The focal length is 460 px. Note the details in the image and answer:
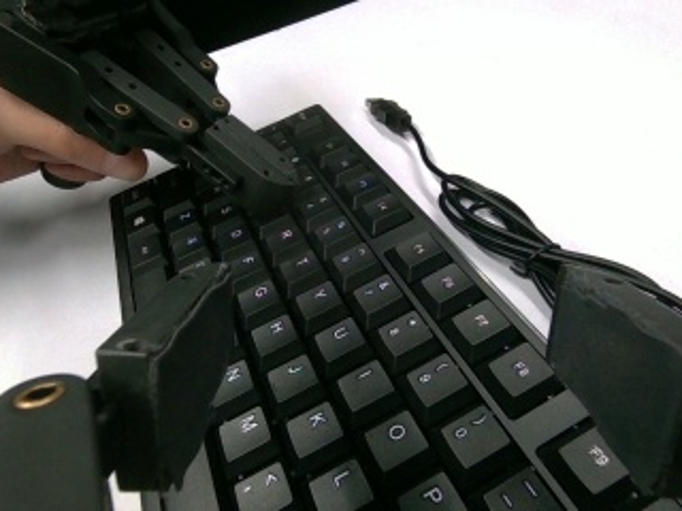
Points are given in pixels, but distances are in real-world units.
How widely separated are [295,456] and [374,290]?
60 mm

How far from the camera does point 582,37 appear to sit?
30.0 centimetres

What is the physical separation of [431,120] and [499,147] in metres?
0.05

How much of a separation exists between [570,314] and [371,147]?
0.19 meters

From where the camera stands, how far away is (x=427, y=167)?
0.22 metres

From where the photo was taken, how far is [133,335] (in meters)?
0.06

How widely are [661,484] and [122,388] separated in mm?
76

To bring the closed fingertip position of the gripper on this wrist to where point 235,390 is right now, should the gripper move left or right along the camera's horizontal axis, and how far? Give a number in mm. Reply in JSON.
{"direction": "left", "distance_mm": 44}

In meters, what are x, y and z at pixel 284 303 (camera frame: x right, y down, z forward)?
(-0.021, 0.018, 0.177)

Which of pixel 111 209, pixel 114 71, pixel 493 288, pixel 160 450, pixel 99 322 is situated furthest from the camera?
pixel 111 209

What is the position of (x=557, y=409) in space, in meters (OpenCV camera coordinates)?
(0.059, 0.042, 0.125)

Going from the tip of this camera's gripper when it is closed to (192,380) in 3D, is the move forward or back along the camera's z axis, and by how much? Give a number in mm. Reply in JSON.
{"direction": "back", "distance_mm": 42}

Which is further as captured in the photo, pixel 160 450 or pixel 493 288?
pixel 493 288

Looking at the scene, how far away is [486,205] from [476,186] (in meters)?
0.01

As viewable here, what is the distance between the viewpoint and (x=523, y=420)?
0.12 m

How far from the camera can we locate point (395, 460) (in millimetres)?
123

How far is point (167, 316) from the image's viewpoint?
2.68 inches

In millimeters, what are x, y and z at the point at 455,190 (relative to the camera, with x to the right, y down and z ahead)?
(52, -30, 212)

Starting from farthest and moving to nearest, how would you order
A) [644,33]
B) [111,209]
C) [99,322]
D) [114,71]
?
1. [644,33]
2. [111,209]
3. [99,322]
4. [114,71]

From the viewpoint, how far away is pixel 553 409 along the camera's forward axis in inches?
4.92

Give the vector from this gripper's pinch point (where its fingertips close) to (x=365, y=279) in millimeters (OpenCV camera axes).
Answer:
(-1, 2, 59)

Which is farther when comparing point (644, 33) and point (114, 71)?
point (644, 33)

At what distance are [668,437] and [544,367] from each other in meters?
0.07

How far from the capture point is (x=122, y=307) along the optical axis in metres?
0.19

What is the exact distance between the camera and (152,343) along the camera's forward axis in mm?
61

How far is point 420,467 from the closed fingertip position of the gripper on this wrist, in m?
0.05
